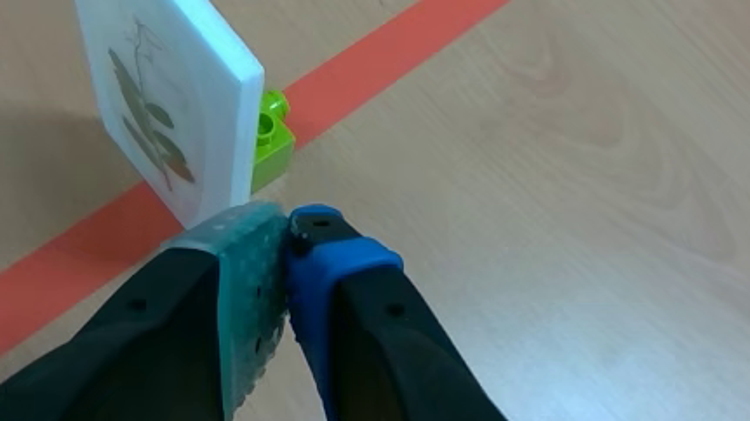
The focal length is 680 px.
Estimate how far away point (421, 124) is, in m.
0.228
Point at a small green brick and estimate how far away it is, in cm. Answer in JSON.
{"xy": [275, 134], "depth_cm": 19.4}
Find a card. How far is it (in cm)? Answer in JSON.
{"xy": [148, 63], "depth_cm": 14.2}
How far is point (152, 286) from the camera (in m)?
0.095
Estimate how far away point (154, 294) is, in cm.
9.3
